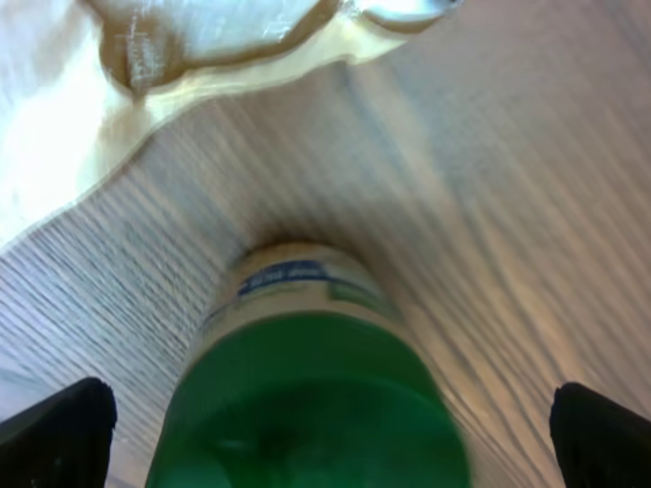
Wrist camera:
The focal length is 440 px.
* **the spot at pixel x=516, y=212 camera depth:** 162 mm
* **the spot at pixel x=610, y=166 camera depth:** 161 mm
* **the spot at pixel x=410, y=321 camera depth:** 170 mm
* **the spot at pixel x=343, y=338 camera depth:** 90 mm
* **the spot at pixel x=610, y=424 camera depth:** 73 mm
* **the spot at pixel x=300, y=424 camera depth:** 79 mm
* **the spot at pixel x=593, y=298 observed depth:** 176 mm
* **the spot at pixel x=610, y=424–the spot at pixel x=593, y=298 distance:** 121 mm
